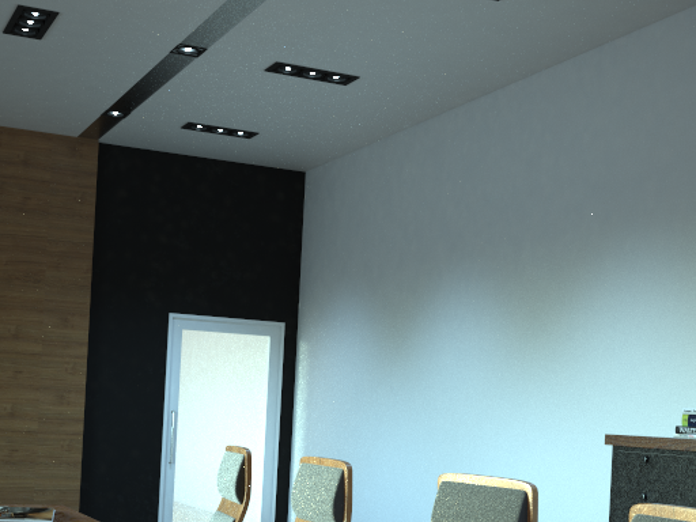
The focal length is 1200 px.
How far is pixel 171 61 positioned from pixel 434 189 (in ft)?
7.67

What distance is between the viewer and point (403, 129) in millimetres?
10454

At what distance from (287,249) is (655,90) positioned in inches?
221

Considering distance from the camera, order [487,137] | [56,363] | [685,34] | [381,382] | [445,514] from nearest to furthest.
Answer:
1. [445,514]
2. [685,34]
3. [487,137]
4. [381,382]
5. [56,363]

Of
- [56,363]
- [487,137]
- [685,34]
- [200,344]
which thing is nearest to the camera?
[685,34]

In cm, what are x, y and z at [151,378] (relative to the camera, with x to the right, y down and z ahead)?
(-189, 113, 1159)

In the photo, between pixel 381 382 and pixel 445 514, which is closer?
pixel 445 514

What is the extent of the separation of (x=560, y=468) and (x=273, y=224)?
5.26m

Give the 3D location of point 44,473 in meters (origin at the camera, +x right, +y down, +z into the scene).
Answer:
(-2.80, 1.95, 10.98)

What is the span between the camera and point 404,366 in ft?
32.8

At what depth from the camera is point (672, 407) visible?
684cm

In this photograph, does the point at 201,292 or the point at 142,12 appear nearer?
the point at 142,12

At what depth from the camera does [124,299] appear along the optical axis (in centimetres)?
1156

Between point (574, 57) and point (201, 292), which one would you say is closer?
point (574, 57)

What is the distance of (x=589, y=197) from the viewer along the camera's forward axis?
25.7 feet

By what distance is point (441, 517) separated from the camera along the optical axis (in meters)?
3.19

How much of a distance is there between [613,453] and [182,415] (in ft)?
20.9

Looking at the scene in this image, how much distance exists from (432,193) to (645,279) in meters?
2.92

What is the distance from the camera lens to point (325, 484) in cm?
370

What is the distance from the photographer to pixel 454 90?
9.15 metres

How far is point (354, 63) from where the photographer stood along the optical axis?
8611 mm

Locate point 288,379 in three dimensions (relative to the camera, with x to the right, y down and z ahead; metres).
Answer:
(-0.60, 1.20, 12.16)

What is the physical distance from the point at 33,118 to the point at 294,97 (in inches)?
104
